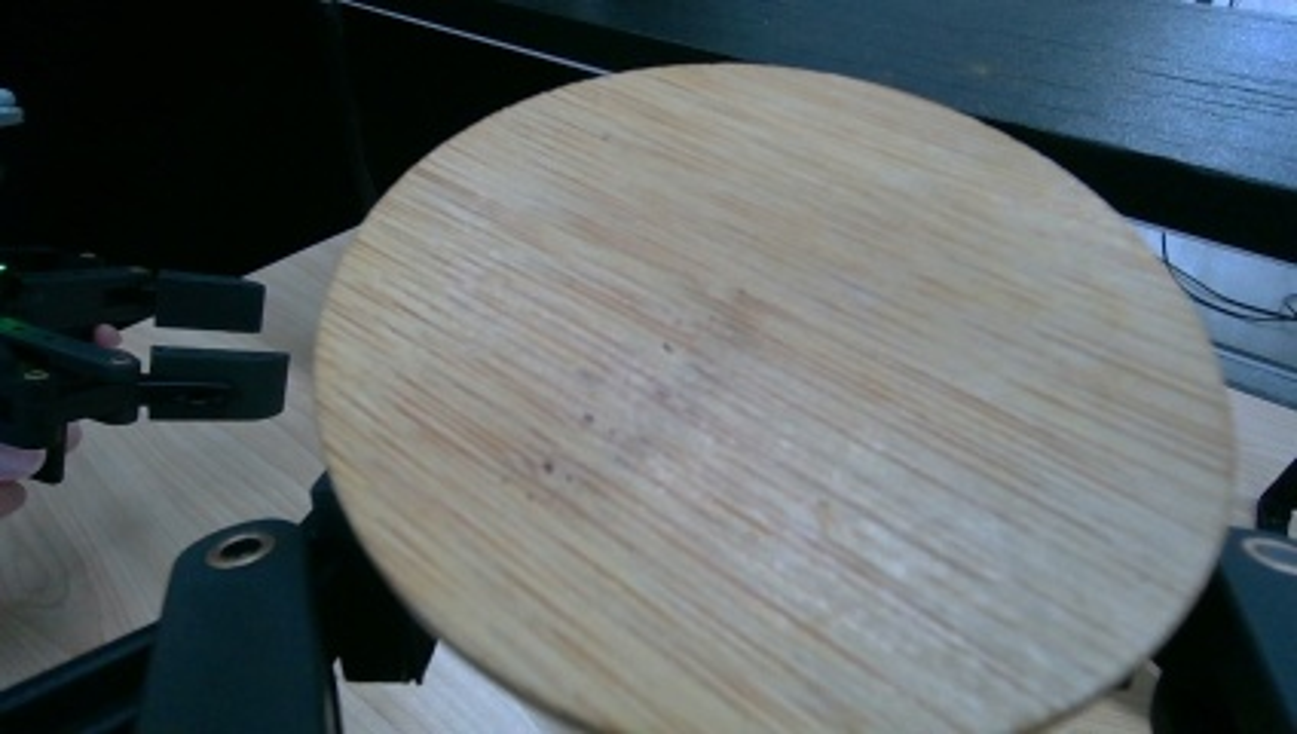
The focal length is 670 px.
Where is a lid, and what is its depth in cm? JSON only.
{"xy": [766, 399], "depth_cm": 6.9}
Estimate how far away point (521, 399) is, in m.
0.069
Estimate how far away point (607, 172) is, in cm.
9.0
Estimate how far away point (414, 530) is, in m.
0.061
